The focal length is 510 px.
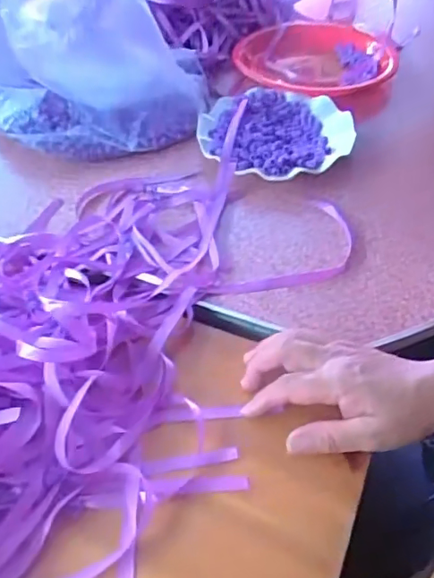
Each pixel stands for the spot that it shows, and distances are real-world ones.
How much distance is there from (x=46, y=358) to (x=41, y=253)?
17.7 centimetres

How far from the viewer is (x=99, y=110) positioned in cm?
59.5

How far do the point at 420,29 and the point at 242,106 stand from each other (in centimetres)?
40.6

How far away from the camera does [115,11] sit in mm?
520

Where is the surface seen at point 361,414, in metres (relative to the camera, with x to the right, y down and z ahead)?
(0.099, 0.086, 0.348)

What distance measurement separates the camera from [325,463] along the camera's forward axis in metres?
0.354

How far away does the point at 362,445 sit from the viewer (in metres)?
0.347

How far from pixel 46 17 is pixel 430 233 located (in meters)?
0.453

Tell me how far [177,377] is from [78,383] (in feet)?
0.246

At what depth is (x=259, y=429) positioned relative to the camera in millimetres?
375

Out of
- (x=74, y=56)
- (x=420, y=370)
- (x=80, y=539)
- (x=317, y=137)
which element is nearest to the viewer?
(x=80, y=539)

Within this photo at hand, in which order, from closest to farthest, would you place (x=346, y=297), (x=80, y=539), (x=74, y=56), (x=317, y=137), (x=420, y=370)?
(x=80, y=539) → (x=420, y=370) → (x=346, y=297) → (x=74, y=56) → (x=317, y=137)

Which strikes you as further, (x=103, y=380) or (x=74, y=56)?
(x=74, y=56)

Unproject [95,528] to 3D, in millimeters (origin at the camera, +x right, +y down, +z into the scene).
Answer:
(-79, 155, 336)

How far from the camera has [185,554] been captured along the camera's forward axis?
0.325 m

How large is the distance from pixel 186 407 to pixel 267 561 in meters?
0.118

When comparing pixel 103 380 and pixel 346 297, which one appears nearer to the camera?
pixel 103 380

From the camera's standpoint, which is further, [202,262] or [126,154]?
[126,154]

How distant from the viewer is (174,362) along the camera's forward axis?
41.0 cm

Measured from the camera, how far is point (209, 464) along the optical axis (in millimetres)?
361

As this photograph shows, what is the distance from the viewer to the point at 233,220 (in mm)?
530

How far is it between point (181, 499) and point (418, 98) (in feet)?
2.576

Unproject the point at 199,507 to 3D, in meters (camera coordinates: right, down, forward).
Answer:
(-0.011, 0.145, 0.341)
